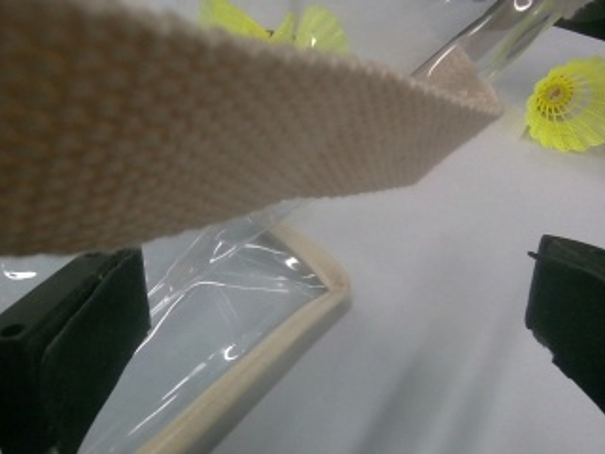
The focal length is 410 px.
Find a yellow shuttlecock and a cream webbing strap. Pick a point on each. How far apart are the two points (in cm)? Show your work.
Yellow shuttlecock: pixel (579, 103), depth ~ 30.8 cm
Cream webbing strap: pixel (104, 125), depth ~ 3.1 cm
Difference across the image ~ 24.5 cm
Depth difference = 30.8 - 3.1 = 27.7 cm
Distance = sqrt(difference across the image**2 + depth difference**2) = sqrt(24.5**2 + 27.7**2) = 37.0 cm
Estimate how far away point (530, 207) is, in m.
0.246
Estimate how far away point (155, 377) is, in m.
0.144
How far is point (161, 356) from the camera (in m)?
0.150
